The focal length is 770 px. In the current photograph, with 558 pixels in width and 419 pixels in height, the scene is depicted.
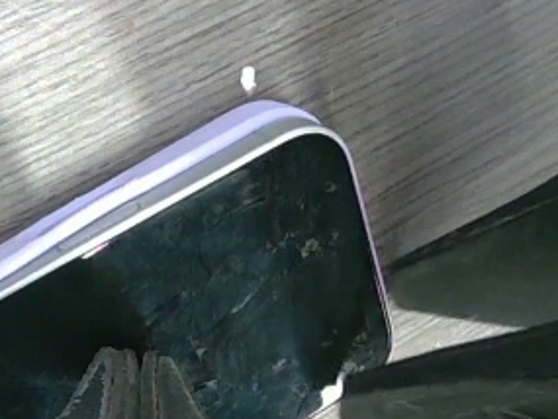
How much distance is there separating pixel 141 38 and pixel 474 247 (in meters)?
0.087

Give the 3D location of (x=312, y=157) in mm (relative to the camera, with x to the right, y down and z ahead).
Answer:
(6, -10, 154)

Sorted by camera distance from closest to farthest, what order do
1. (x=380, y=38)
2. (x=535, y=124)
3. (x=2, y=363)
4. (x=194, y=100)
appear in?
1. (x=2, y=363)
2. (x=194, y=100)
3. (x=380, y=38)
4. (x=535, y=124)

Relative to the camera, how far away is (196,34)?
152 millimetres

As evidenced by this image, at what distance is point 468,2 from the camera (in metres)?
0.188

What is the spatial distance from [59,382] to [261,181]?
0.055 m

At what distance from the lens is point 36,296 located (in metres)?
0.135

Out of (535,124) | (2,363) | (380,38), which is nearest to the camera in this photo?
(2,363)

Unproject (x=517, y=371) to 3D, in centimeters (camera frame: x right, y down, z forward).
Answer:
(4.1, 2.8, 13.8)

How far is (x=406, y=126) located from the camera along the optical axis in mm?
189

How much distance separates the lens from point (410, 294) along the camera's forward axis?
0.644ft

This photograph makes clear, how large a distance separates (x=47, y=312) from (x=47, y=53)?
47 millimetres

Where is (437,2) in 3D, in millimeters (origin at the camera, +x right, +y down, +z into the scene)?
(34, -45, 183)

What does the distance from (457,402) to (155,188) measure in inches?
2.74

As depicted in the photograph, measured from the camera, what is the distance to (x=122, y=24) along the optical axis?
0.143 metres

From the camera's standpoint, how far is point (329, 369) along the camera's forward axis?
0.583 feet

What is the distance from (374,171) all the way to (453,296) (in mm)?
35

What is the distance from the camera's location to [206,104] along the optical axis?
0.518 feet

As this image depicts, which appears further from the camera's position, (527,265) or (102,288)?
(527,265)

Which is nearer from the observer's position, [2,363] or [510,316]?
[2,363]

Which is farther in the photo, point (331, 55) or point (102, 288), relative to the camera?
point (331, 55)

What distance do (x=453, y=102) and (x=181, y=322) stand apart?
88 mm

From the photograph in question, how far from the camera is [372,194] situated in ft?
0.626
